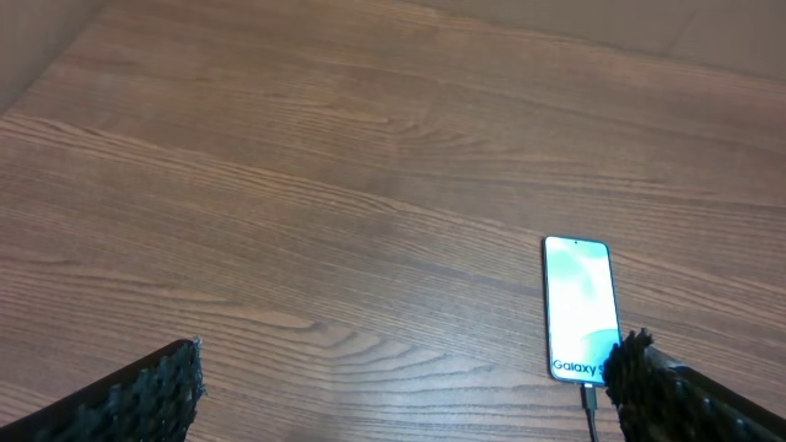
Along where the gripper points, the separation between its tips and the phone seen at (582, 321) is 10.2 in.
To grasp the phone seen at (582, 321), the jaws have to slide right.
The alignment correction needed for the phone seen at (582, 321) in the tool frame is 7.8 in right and 8.1 in down.
